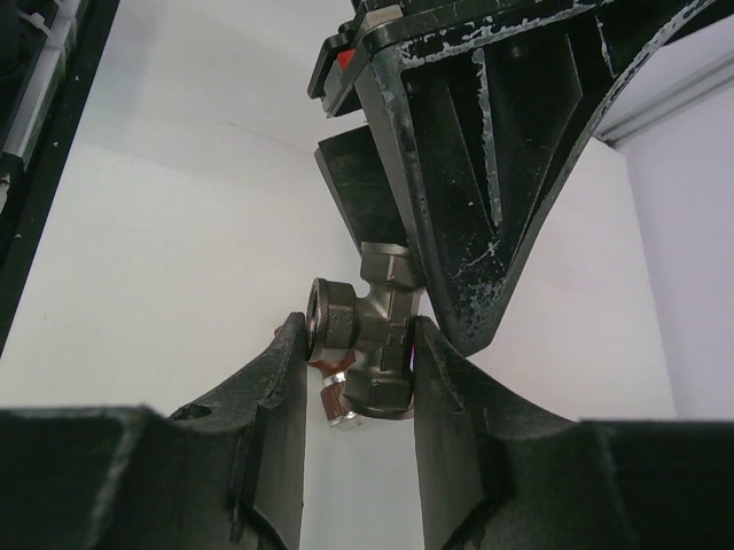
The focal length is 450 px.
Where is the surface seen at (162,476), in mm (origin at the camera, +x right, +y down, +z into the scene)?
(-20, 20, 43)

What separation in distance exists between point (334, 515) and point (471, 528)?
0.263 meters

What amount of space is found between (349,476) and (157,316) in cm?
17.1

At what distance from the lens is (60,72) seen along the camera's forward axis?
29.4 centimetres

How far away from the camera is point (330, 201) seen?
1.246ft

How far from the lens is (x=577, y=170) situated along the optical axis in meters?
0.618

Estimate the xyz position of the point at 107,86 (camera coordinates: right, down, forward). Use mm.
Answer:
(-183, -131, 308)

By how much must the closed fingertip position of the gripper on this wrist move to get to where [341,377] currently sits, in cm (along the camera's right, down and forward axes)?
(-1.8, 5.4, 15.8)

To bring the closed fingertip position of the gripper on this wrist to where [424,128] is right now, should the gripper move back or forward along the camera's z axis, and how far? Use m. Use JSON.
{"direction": "back", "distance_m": 0.040}

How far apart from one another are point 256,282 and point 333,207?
3.83 inches

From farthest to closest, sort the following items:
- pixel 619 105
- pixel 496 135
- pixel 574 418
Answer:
1. pixel 619 105
2. pixel 574 418
3. pixel 496 135

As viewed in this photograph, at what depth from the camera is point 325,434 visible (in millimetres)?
317

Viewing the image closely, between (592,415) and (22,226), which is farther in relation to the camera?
(592,415)

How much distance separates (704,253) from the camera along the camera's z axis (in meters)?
0.591

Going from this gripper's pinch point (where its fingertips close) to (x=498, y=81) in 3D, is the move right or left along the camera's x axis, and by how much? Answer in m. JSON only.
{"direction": "right", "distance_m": 0.034}

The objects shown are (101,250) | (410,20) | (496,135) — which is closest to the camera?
(410,20)

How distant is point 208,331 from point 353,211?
162mm

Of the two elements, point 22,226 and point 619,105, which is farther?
point 619,105

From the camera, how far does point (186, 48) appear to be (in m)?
0.350

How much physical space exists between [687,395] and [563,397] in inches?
9.11

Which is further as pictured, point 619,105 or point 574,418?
point 619,105

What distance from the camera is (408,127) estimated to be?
10.4cm

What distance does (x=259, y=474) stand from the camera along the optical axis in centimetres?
6.8

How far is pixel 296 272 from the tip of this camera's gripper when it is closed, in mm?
202

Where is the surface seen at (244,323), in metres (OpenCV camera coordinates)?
(-0.087, 0.034, 0.311)

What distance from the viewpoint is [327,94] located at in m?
0.148

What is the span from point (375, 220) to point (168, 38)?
0.900ft
